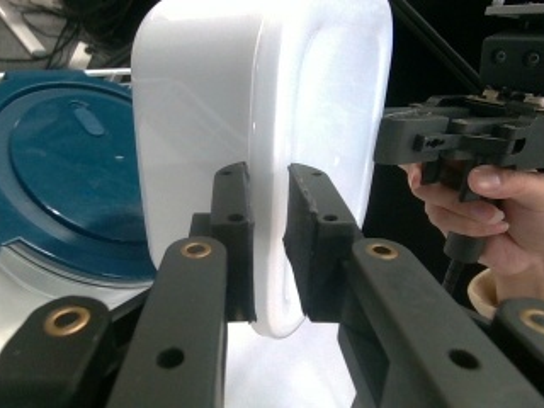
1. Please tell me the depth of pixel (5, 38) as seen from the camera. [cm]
130.9
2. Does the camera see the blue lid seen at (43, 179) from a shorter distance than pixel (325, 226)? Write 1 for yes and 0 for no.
0
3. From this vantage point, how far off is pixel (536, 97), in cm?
23.1
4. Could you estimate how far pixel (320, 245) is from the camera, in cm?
8.1
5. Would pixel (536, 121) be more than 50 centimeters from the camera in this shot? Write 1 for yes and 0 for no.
0
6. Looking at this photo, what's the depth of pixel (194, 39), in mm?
115
